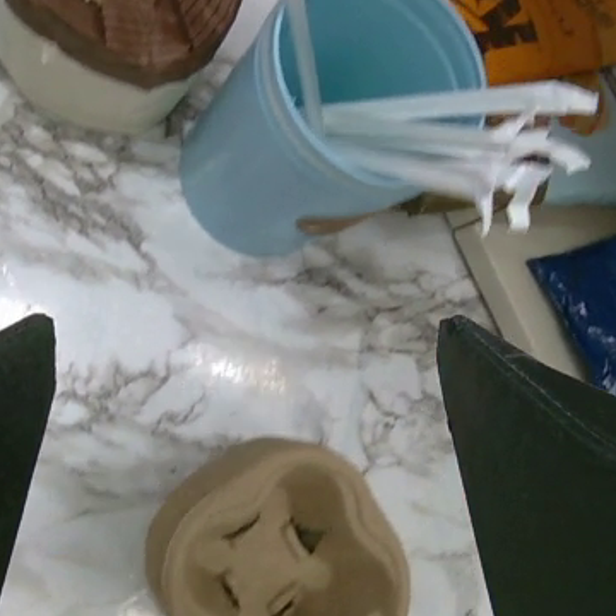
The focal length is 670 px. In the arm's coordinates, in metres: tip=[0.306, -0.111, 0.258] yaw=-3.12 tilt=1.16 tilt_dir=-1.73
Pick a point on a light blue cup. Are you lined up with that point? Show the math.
Light blue cup: pixel (267, 187)
Going straight down, the gripper lands at: (98, 382)
Error right in the picture ~ 0.061 m
Error up in the picture ~ 0.088 m
Picture right, in the arm's axes = (cos(yaw), sin(yaw)) = (cos(-3.12), sin(-3.12)) = (-1.000, -0.022)
Picture up, in the arm's axes = (-sin(yaw), cos(yaw)) = (0.022, -1.000)
Move = error right * picture right + error up * picture up = 0.061 * (-1.000, -0.022) + 0.088 * (0.022, -1.000) = (-0.059, -0.089) m
New position = tip + move = (0.306, -0.111) + (-0.059, -0.089) = (0.247, -0.200) m
Distance to move = sqrt((-0.059)**2 + (-0.089)**2) = 0.107 m
Lined up (within 0.02 m)? 0.107 >= 0.02, so no
